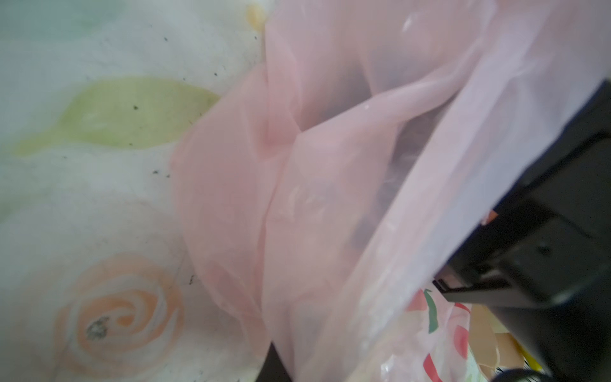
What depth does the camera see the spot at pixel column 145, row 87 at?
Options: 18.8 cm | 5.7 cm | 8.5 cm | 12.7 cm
8.5 cm

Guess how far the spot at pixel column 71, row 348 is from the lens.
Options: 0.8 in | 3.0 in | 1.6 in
3.0 in

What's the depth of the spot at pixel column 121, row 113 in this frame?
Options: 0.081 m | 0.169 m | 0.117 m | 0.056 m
0.081 m

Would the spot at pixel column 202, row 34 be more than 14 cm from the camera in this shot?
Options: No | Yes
No

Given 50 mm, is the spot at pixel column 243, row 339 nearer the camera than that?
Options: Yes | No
No

